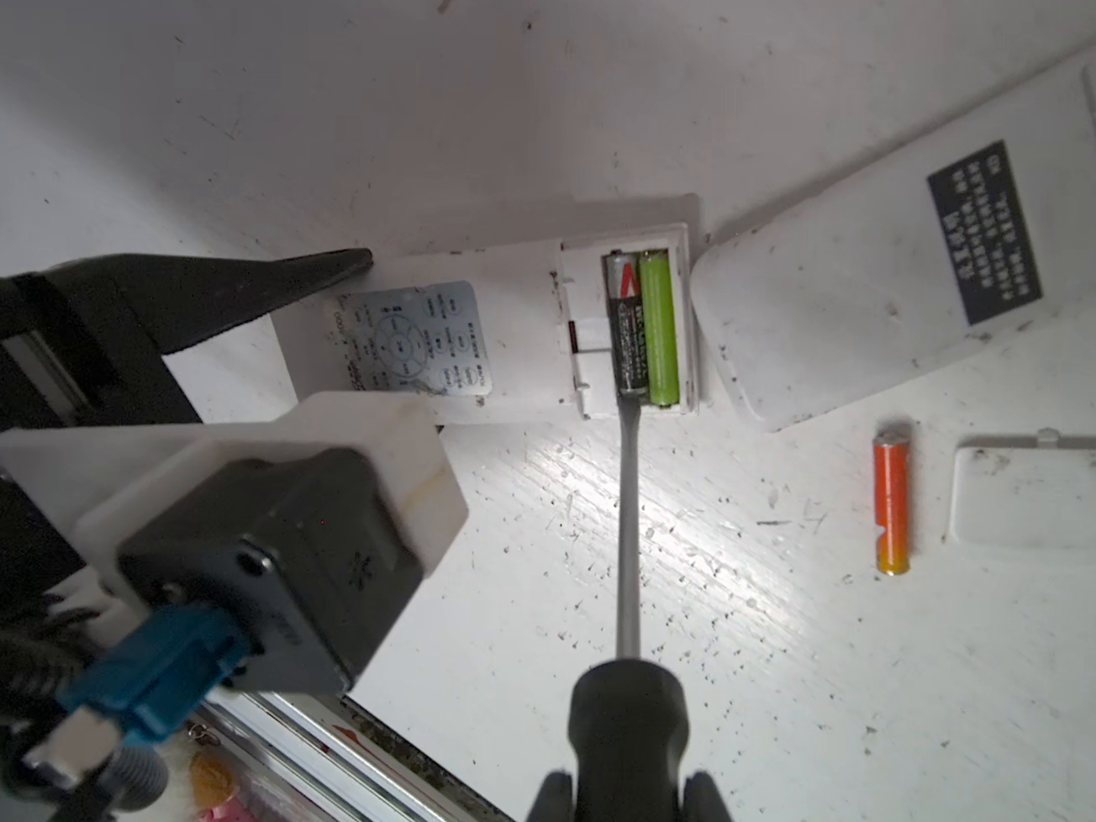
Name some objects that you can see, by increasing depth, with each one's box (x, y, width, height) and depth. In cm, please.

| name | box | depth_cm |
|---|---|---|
| green object | [639, 250, 42, 157] | 16.7 |
| orange battery | [873, 429, 36, 146] | 17.0 |
| black battery | [603, 252, 46, 146] | 17.1 |

